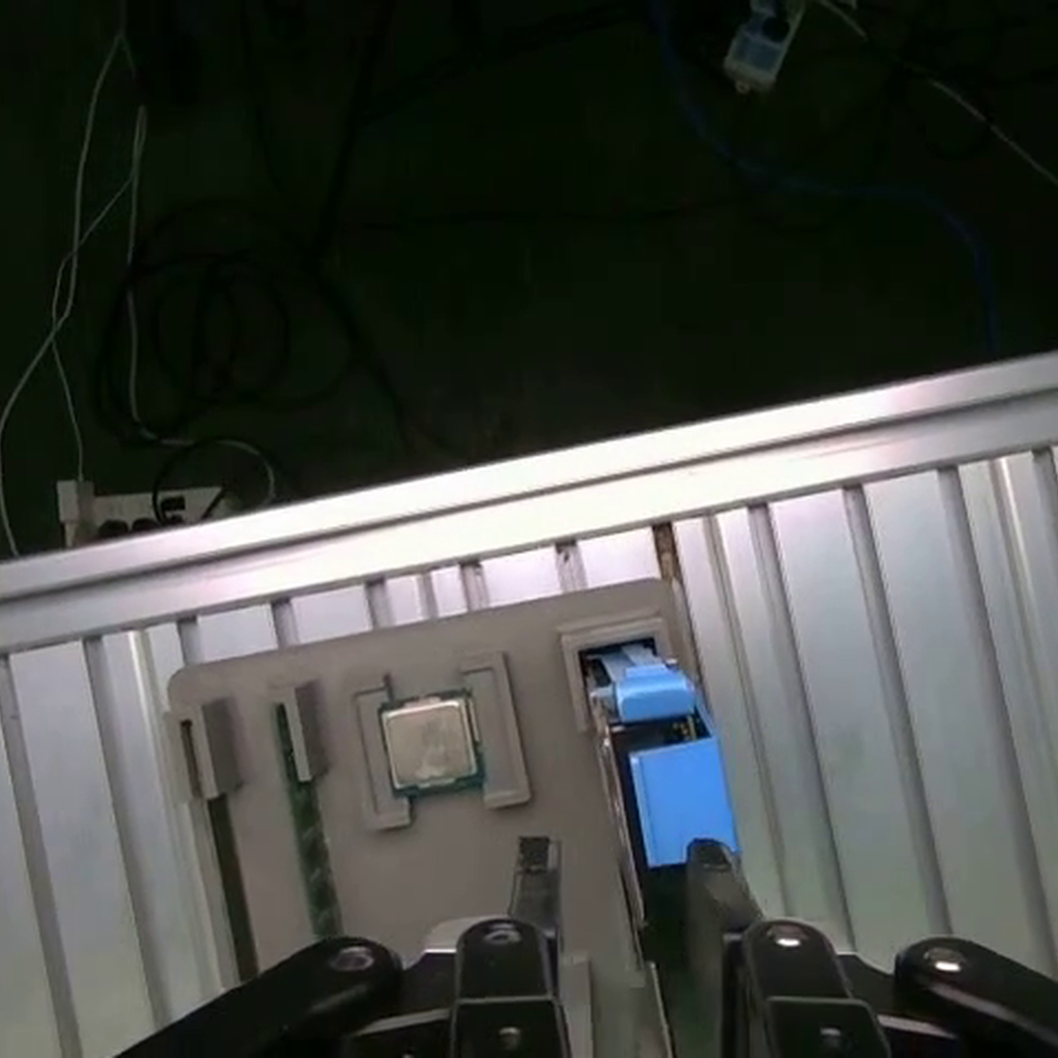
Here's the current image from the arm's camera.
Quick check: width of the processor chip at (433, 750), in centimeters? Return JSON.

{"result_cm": 3.5}

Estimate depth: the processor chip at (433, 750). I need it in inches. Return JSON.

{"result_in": 13.1}

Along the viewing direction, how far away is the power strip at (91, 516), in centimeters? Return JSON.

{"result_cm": 116.7}

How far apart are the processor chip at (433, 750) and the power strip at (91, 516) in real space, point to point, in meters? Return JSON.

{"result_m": 1.031}

